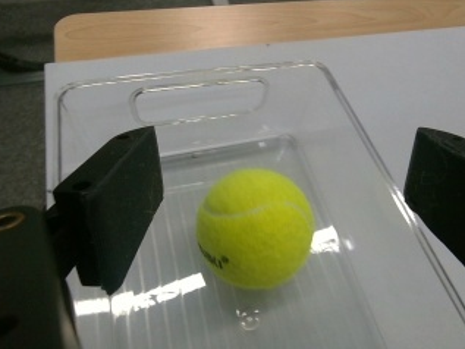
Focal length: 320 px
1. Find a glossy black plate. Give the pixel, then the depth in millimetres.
not in the image
